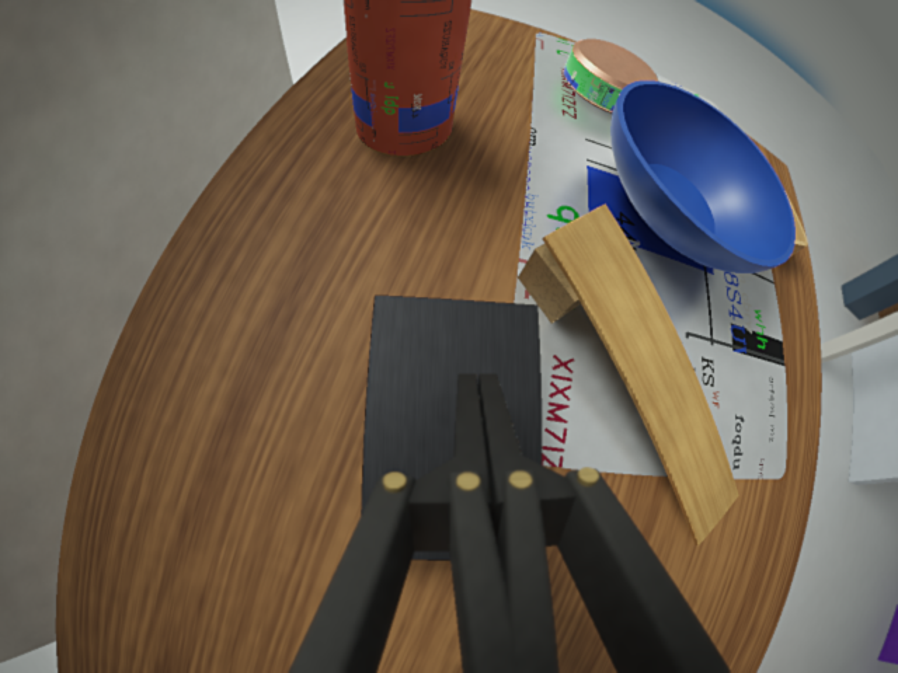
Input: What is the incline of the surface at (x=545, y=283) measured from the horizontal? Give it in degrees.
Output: 90
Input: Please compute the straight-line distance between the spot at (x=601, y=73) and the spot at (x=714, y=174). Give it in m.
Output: 0.122
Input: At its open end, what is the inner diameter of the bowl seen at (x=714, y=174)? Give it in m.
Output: 0.146
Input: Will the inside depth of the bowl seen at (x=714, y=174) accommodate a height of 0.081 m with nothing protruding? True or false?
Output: false
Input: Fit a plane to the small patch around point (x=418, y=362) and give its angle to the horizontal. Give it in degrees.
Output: 0
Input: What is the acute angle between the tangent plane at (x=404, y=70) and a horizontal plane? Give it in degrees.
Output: 90
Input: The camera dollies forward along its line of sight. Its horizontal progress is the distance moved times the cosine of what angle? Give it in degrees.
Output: 72
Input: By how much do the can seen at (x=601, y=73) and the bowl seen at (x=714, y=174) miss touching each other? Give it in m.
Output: 0.026
